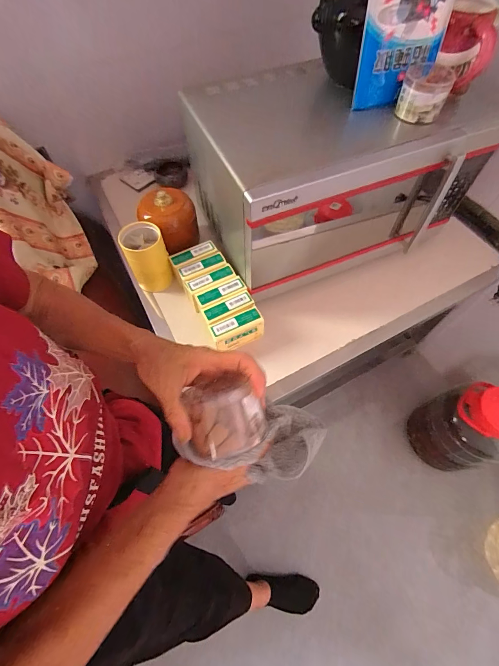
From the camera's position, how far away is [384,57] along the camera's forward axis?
519mm

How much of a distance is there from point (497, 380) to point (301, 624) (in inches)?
35.76

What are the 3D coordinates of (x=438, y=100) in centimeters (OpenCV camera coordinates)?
(30.7, -37.7, 51.3)

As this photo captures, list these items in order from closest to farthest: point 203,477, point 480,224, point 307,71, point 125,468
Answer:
point 203,477, point 125,468, point 307,71, point 480,224

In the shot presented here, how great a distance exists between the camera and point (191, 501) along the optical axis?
0.291m

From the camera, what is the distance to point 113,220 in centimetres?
95.1

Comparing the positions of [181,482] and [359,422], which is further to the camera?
[359,422]

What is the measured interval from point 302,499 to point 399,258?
2.544ft

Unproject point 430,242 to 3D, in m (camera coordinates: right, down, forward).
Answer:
(0.453, -0.227, 0.789)

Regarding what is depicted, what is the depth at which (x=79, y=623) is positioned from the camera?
25.2cm

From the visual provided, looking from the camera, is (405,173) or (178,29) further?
(178,29)

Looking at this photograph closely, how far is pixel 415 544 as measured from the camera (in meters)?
0.970

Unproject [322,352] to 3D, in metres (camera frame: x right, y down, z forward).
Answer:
(0.152, 0.040, 0.658)

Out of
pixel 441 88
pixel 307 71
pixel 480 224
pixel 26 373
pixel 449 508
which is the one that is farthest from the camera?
pixel 449 508

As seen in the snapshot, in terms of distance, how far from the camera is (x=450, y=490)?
1052 mm

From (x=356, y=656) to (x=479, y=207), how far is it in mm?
1195

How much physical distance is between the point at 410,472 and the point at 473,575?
0.309 metres

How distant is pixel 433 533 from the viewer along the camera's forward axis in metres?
0.995

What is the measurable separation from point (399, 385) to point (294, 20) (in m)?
1.113

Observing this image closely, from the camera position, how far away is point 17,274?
0.330 m

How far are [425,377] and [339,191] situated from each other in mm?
894

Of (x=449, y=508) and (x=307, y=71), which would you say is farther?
(x=449, y=508)

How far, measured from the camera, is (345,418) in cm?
113.7
